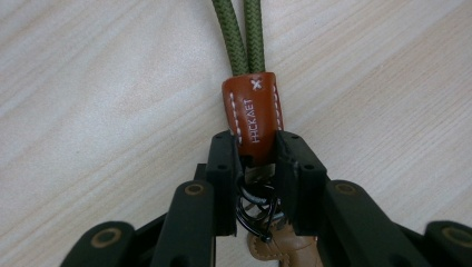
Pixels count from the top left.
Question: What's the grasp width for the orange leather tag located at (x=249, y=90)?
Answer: Approximately 0.8 in.

